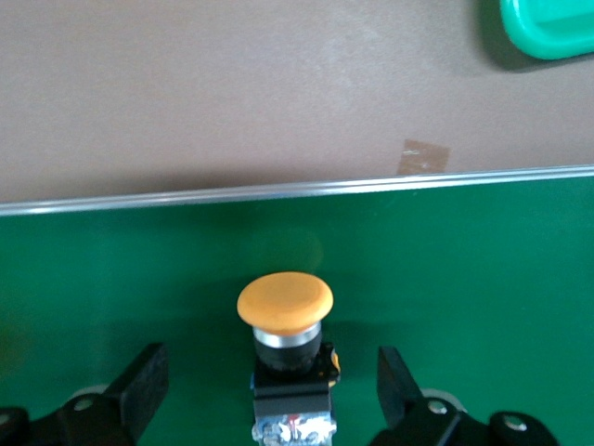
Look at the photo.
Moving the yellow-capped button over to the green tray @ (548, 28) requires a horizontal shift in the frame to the right.
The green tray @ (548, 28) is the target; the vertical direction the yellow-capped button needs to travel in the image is up.
